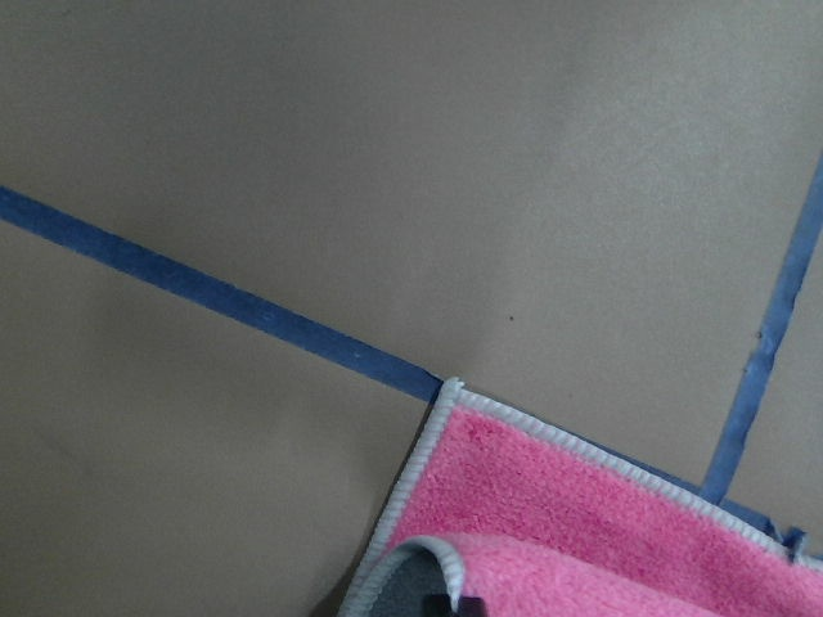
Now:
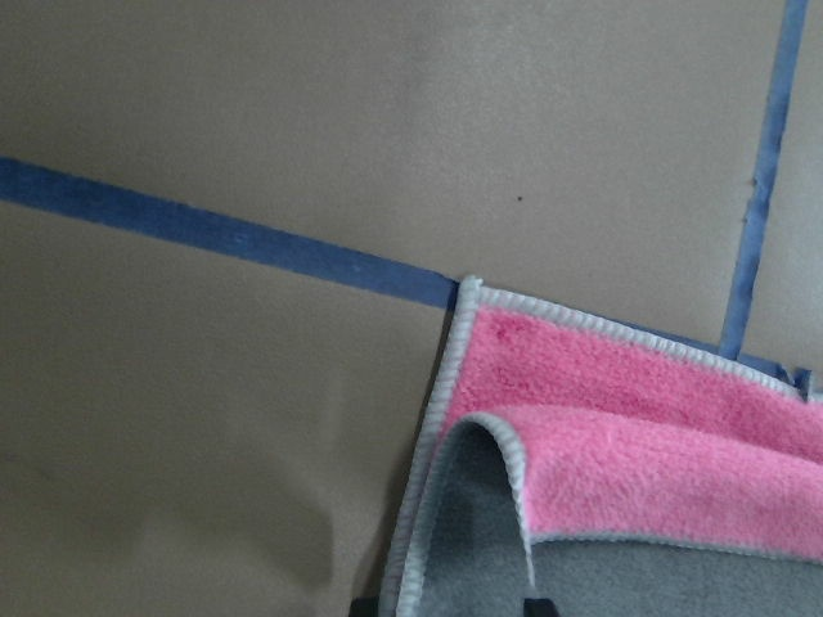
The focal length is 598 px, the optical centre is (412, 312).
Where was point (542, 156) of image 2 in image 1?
[539, 284]
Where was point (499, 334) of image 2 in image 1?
[471, 434]
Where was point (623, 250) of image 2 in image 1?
[608, 378]
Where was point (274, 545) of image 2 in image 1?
[246, 572]
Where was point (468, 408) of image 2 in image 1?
[432, 493]
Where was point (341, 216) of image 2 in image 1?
[352, 311]
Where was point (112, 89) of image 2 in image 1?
[196, 193]
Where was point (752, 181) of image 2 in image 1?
[758, 334]
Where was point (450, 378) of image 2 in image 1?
[420, 463]
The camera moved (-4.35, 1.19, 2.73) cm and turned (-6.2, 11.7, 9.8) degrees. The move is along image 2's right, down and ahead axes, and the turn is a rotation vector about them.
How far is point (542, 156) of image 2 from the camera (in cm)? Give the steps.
Same point in image 1: (539, 284)
Lens distortion: small
Without the rotation = (539, 284) rotated by (6.2, -11.7, -9.8) degrees = (404, 209)
Parallax in x = 404 - 542 = -138 px
Pixels from centre = 404 - 412 = -8 px
Depth = (focal length × move right - pixels from centre × move ahead) / parallax = (598 × (-4.35) - (-8) × 2.73) / (-138) = (-2601.3 - (-21.84)) / (-138) = -2579.46 / (-138) = 18.7 cm
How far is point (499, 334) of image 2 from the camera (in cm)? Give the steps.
Same point in image 1: (471, 434)
Lens distortion: small
Without the rotation = (471, 434) rotated by (6.2, -11.7, -9.8) degrees = (363, 366)
Parallax in x = 363 - 499 = -136 px
Pixels from centre = 363 - 412 = -49 px
Depth = (focal length × move right - pixels from centre × move ahead) / parallax = (598 × (-4.35) - (-49) × 2.73) / (-136) = (-2601.3 - (-133.77)) / (-136) = -2467.53 / (-136) = 18.1 cm
